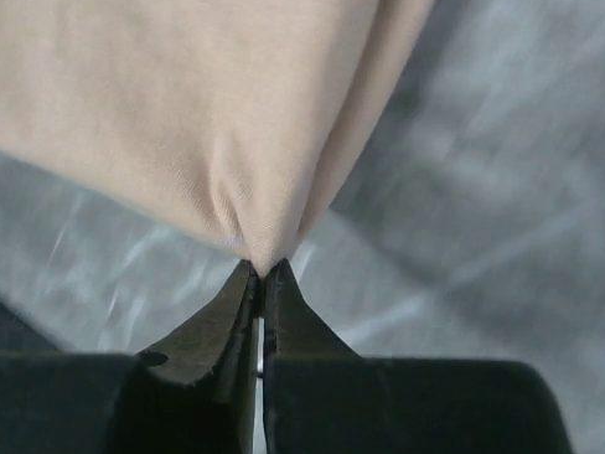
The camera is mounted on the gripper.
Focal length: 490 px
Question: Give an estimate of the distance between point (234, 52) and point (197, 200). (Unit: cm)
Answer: 4.8 cm

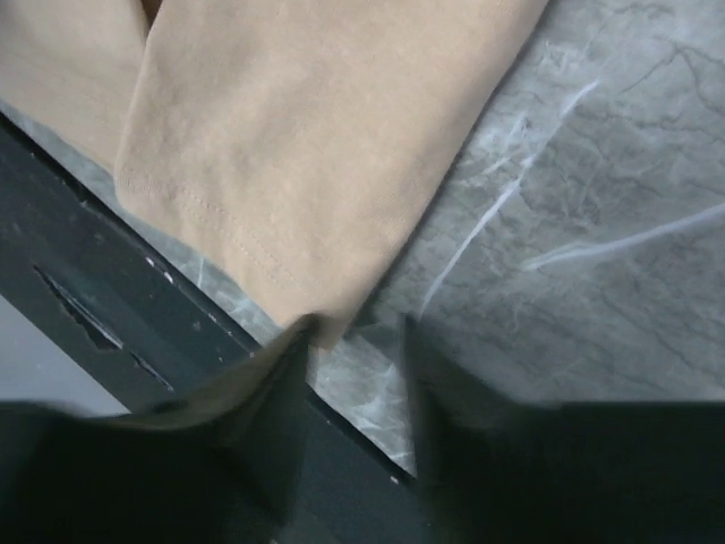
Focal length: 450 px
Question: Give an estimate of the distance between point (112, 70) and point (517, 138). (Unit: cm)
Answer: 14.2 cm

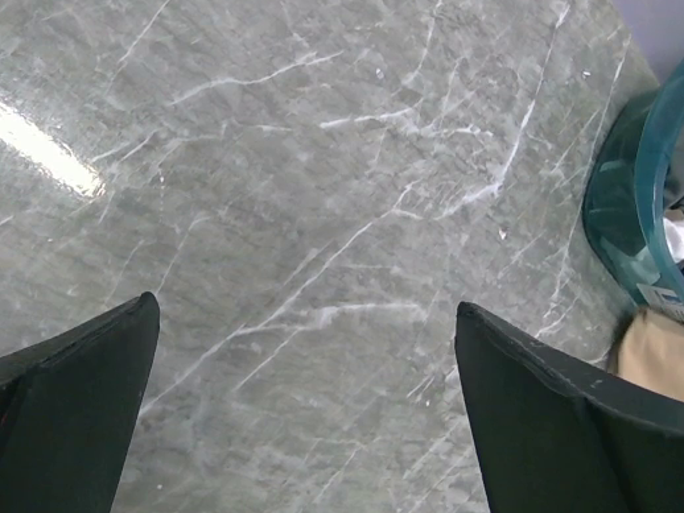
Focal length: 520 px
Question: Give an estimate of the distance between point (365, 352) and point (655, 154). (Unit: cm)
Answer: 29.5 cm

